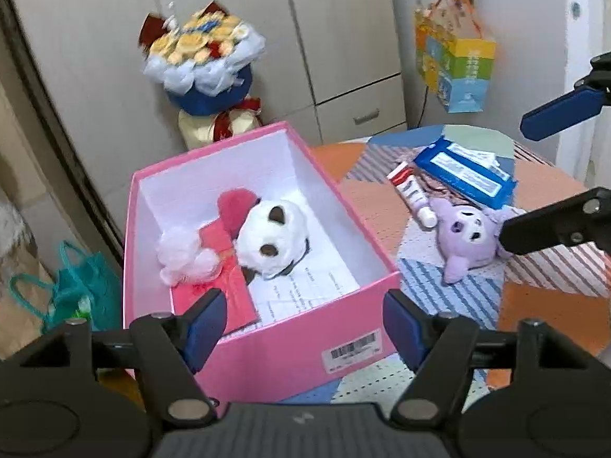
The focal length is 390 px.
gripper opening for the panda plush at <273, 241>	7 cm
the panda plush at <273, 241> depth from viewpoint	39 cm
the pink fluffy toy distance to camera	39 cm
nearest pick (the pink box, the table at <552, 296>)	the pink box
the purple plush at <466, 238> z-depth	37 cm
